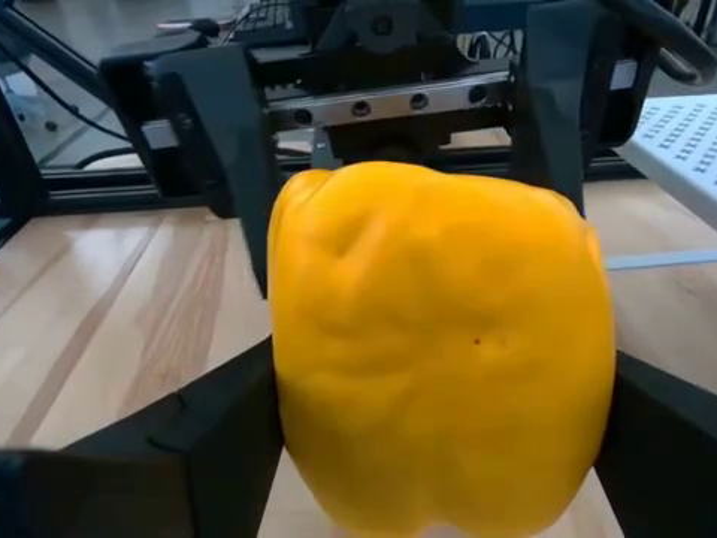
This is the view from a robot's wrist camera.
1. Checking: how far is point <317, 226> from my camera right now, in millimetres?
81 millimetres
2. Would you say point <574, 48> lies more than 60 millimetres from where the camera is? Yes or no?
yes
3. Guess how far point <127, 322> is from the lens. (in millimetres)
377 millimetres
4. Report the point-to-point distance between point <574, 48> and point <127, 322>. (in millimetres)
355 millimetres
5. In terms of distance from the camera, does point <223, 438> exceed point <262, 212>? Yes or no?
no
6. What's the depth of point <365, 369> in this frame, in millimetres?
80 millimetres
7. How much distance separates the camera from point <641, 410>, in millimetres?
75 millimetres
